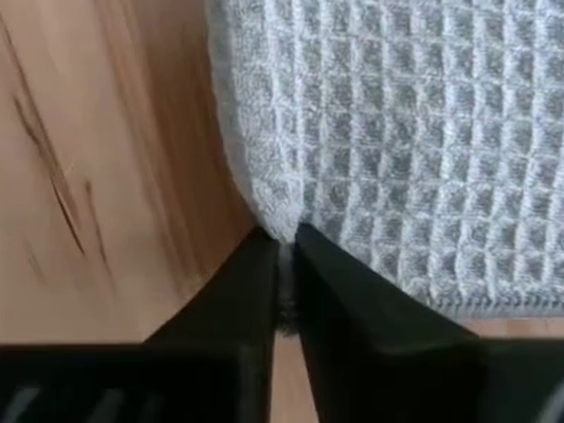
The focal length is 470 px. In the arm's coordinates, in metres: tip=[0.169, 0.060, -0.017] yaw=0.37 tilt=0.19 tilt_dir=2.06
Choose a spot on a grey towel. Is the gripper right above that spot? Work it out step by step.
Grey towel: at (451, 43)
Spot straight below the gripper: (286, 245)
Gap right in the picture ≈ 0.034 m
Gap up in the picture ≈ 0.047 m
Picture right, in the arm's axes = (cos(yaw), sin(yaw)) = (cos(0.37), sin(0.37)) = (0.932, 0.362)
Picture up, in the arm's axes = (-sin(yaw), cos(yaw)) = (-0.362, 0.932)
Move = gap right · picture right + gap up · picture up = 0.034 · (0.932, 0.362) + 0.047 · (-0.362, 0.932) = (0.015, 0.056) m
Target = tip + move = (0.169, 0.060) + (0.015, 0.056) = (0.184, 0.116) m
Length of the move = √(0.015² + 0.056²) = 0.058 m
Lined up (within 0.02 m)? 0.058 ≥ 0.02, so no
